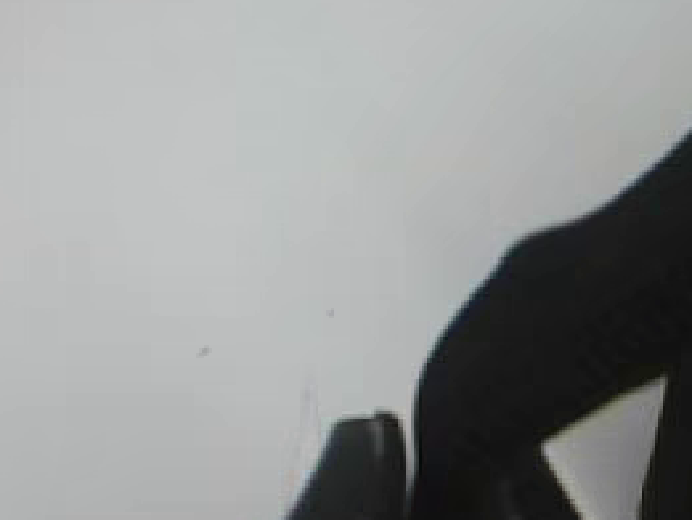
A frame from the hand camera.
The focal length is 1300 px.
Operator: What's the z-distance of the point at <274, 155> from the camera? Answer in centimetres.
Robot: 37.3 cm
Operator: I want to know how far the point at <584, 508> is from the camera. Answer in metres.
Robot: 0.290 m
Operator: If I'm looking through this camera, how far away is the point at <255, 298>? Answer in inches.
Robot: 13.6 in
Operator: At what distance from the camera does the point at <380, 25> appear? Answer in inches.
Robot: 15.6 in
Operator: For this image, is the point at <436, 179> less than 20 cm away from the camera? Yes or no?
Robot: no
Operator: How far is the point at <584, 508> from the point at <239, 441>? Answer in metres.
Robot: 0.084 m
